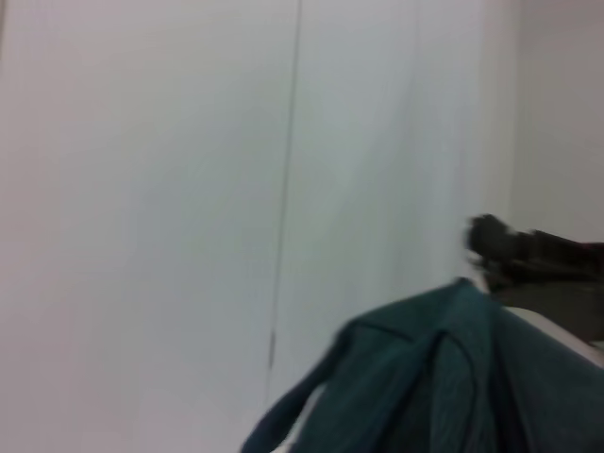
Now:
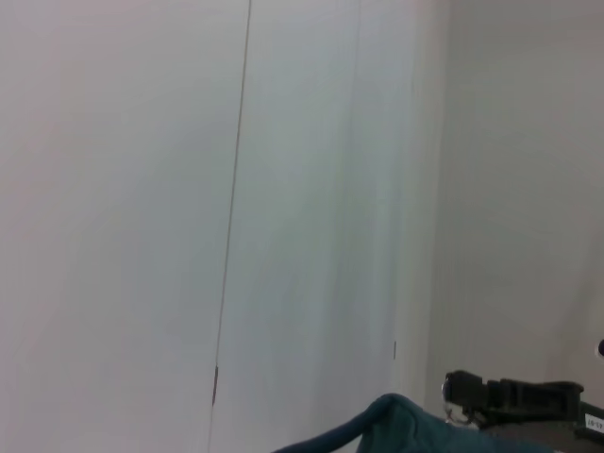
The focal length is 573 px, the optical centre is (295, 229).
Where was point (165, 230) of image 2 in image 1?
[221, 195]
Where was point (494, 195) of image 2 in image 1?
[573, 180]
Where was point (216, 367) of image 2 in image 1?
[272, 329]
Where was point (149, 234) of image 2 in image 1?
[206, 197]
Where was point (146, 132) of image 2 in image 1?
[203, 102]
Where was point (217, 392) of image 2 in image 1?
[273, 353]
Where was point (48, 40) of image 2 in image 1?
[112, 13]
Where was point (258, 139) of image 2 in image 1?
[313, 113]
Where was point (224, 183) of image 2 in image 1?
[278, 154]
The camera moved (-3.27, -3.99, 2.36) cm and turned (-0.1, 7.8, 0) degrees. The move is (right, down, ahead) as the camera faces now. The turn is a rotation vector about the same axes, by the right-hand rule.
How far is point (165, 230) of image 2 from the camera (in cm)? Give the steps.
Match in image 1: (221, 195)
Lens distortion: small
Without the rotation = (221, 195) rotated by (0.1, -7.8, 0) degrees = (140, 193)
Parallax in y = 193 − 230 = -37 px
Pixels from centre = 193 − 229 = -36 px
Depth = (focal length × move down − pixels from centre × move ahead) ÷ parallax = (573 × (-3.99) − (-36) × 2.36) ÷ (-37) = (-2286.27 − (-84.96)) ÷ (-37) = -2201.31 ÷ (-37) = 59.5 cm
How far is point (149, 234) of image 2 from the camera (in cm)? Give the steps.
Match in image 1: (206, 197)
Lens distortion: small
Without the rotation = (206, 197) rotated by (0.1, -7.8, 0) degrees = (124, 195)
Parallax in y = 195 − 234 = -39 px
Pixels from centre = 195 − 229 = -34 px
Depth = (focal length × move down − pixels from centre × move ahead) ÷ parallax = (573 × (-3.99) − (-34) × 2.36) ÷ (-39) = (-2286.27 − (-80.24)) ÷ (-39) = -2206.03 ÷ (-39) = 56.6 cm
